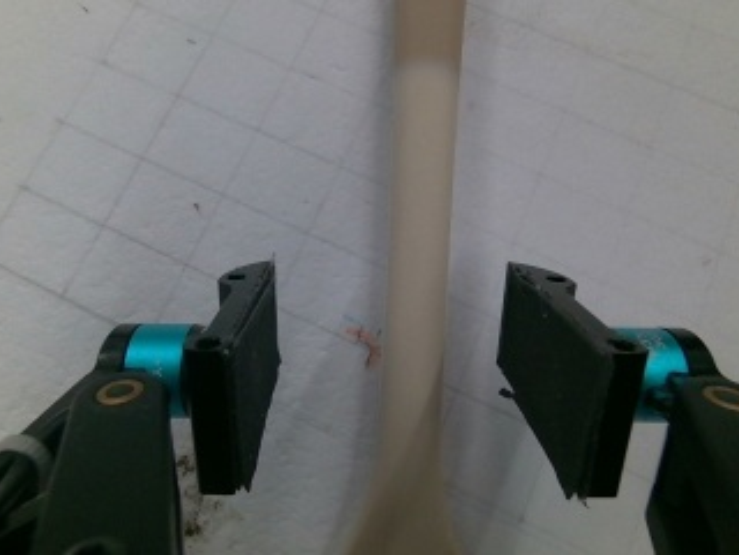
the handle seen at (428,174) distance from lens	0.130 meters
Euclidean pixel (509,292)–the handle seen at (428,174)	0.046 meters
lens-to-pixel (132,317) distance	0.119 meters
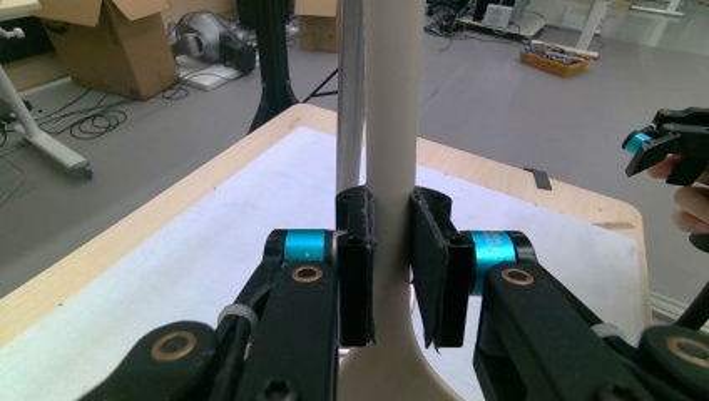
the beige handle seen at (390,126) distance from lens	0.092 meters
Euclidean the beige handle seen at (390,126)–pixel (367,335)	0.050 meters
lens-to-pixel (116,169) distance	1.517 meters
